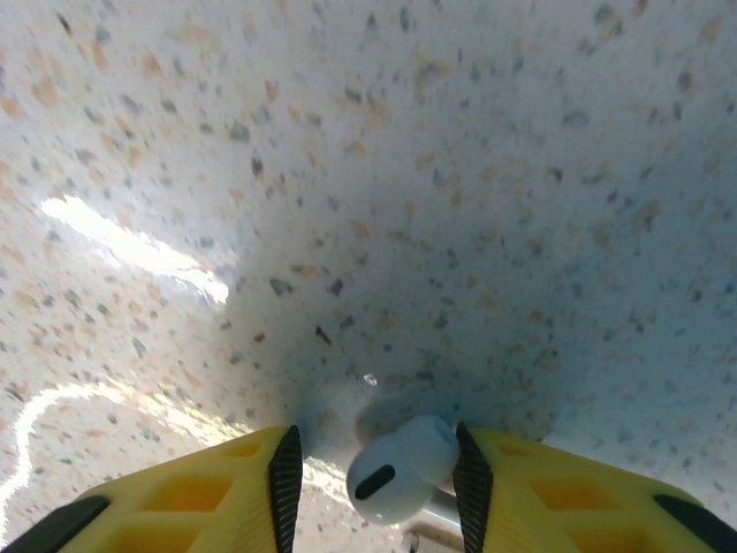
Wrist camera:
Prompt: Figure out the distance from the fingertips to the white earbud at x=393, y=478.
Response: 0.5 inches

